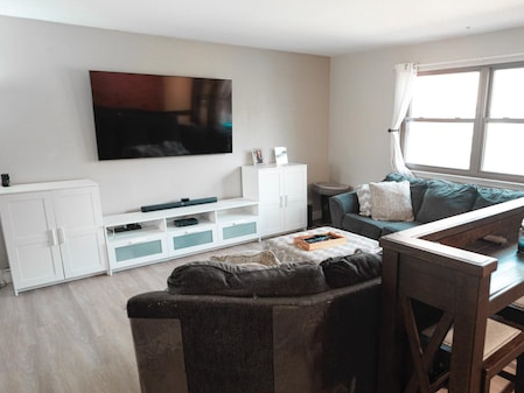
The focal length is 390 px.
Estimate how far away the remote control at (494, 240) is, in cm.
215.0
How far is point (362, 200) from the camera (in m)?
4.383
